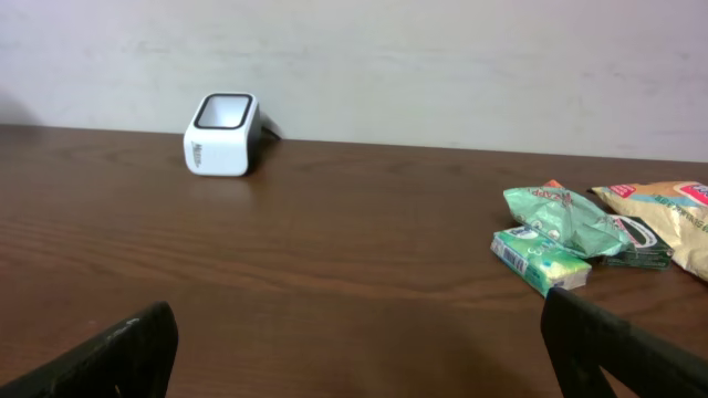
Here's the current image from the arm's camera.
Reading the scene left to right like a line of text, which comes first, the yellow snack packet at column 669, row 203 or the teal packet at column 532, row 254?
the teal packet

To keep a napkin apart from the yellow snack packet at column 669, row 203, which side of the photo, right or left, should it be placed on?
left

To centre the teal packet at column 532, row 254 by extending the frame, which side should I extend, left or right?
right

